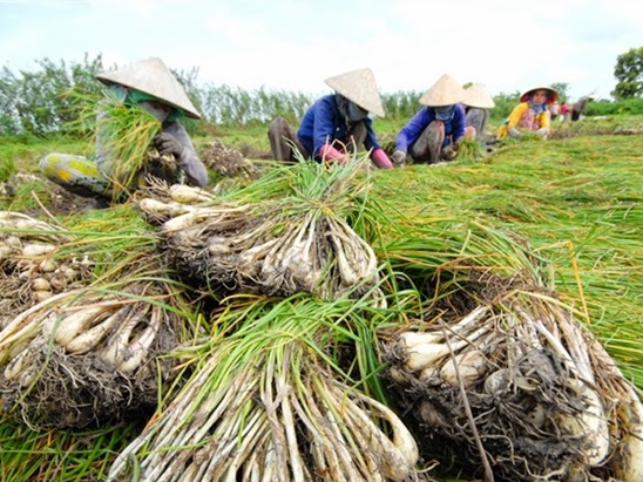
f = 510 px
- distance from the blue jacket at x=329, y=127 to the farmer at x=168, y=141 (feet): 3.3
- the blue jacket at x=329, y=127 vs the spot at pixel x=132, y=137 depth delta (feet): 3.4
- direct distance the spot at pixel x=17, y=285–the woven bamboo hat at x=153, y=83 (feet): 3.4
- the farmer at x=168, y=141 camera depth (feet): 6.0
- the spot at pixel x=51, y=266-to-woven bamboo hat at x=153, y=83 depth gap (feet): 2.4
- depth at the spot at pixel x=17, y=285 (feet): 3.6
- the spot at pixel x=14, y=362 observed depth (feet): 3.0
